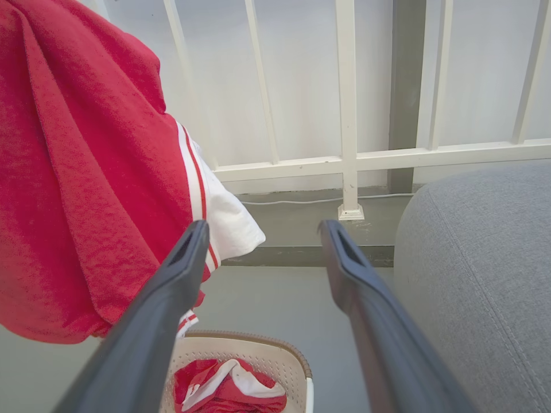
Input: What's the camera depth reading for the spot at pixel column 122, row 155? Give it in metres. A rough figure will do. Answer in JSON.
Output: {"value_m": 0.18}
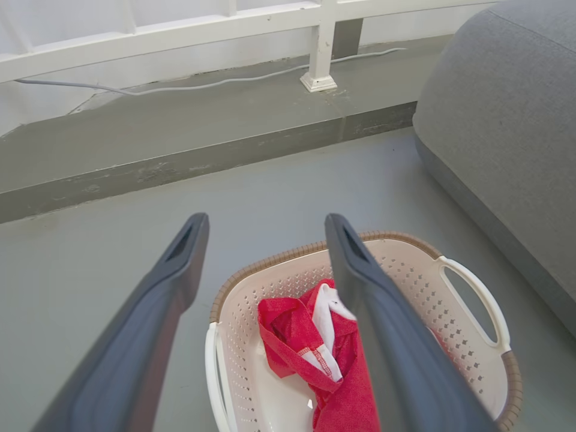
Input: What's the camera depth reading for the spot at pixel column 392, row 345? Give it in metres. A rough figure will do. Answer in JSON.
Output: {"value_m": 0.06}
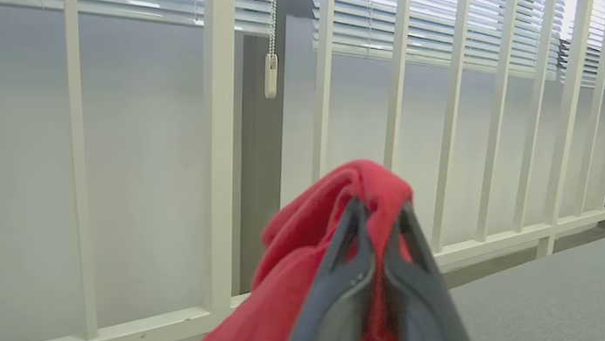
Input: What's the camera depth reading for the spot at pixel column 541, row 50? Give it in metres. A rough figure will do. Answer in JSON.
Output: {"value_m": 1.33}
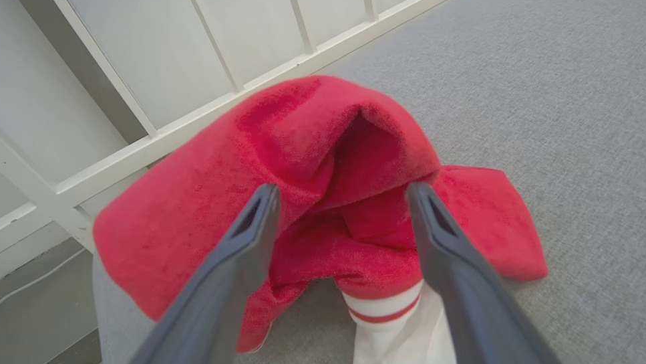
Input: What's the camera depth reading for the spot at pixel column 1, row 336? Give it in metres. A rough figure will do. Answer in JSON.
Output: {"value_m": 0.54}
